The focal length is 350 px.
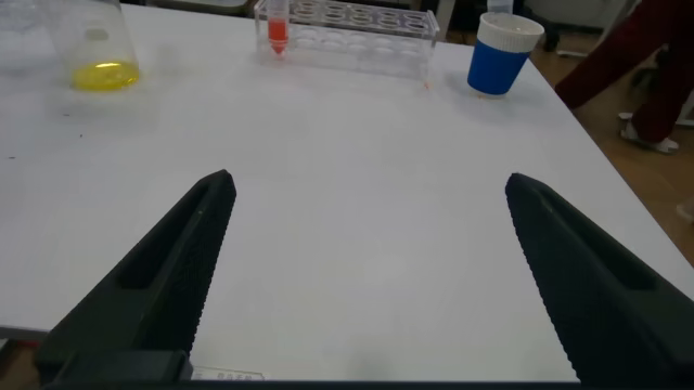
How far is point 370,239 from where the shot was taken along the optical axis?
0.949 feet

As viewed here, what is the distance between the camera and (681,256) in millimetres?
309

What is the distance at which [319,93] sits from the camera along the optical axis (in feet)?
1.49

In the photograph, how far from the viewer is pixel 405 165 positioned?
0.36 metres

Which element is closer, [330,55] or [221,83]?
[221,83]

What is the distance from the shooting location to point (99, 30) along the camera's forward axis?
37.5 cm

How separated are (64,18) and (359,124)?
32.5 cm

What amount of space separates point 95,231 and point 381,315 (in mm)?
225

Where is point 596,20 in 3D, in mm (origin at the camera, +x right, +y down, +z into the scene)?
(2290, -1619, 3155)

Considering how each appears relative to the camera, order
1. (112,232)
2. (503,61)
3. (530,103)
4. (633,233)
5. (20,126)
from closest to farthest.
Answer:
(112,232), (633,233), (20,126), (503,61), (530,103)

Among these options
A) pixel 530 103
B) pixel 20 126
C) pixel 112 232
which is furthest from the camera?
pixel 530 103

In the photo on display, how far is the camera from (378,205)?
0.32 m

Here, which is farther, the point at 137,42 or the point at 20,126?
the point at 137,42

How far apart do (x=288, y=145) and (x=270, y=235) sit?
0.397ft

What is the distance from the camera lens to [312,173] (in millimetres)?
341

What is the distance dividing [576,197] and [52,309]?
44.7cm

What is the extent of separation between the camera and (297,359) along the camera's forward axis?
216 millimetres

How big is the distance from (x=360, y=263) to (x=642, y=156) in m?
2.13

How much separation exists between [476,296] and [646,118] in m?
2.07

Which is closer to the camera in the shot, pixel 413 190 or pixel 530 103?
pixel 413 190

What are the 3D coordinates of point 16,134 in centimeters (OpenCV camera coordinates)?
(-32.0, -6.2, 34.1)

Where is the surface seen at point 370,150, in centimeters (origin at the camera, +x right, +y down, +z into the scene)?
(2.8, -5.2, 37.7)

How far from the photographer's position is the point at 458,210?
12.74 inches
